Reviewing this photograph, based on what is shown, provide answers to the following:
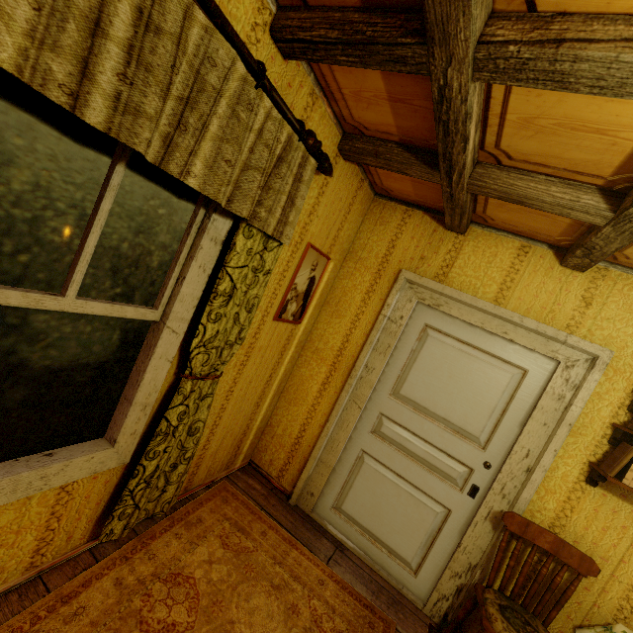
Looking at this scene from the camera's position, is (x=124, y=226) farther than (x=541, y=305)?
No

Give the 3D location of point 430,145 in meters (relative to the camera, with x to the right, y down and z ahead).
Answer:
(0.66, -0.99, 1.83)

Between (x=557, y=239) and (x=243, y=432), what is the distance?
2.88 m

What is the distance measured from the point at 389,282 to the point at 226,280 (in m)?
1.61

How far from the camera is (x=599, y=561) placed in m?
2.05

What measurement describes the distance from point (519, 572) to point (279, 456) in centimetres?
199

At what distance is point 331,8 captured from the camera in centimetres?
124

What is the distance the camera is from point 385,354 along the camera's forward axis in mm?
2748

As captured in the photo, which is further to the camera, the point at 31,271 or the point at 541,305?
the point at 541,305

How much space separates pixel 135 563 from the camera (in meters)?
1.84

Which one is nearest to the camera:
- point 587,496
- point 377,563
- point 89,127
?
point 89,127

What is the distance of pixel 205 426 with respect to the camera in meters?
2.27

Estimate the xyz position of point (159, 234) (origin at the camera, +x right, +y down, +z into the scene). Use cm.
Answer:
(-72, -37, 145)

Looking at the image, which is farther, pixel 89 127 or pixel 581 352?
pixel 581 352

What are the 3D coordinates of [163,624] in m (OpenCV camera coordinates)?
(-0.78, 1.58, 1.62)

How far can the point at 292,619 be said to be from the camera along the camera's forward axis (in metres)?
1.93

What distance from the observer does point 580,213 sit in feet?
5.25

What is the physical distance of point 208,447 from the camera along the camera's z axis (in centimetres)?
243

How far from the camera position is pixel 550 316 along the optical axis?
2.30 meters

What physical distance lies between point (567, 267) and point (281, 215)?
209 centimetres

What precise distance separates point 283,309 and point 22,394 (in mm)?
1543

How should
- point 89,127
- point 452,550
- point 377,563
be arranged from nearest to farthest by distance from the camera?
1. point 89,127
2. point 452,550
3. point 377,563

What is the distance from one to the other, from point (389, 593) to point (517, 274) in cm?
266
